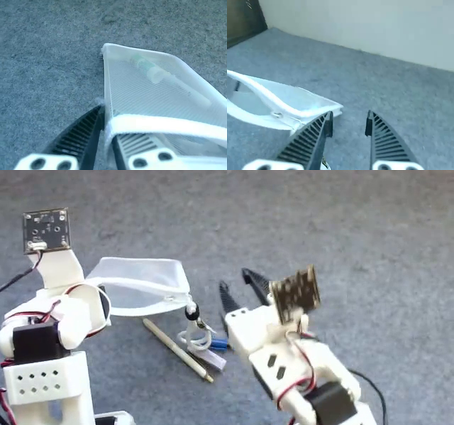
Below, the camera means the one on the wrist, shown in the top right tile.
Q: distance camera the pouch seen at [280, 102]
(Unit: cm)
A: 17.6
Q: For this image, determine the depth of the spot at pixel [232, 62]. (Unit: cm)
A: 52.9
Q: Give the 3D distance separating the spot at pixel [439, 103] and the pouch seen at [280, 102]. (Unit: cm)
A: 33.1
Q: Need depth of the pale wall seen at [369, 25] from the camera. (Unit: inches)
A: 18.6
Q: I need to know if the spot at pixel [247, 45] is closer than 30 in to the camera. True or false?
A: true
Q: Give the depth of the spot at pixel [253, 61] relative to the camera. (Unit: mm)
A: 525
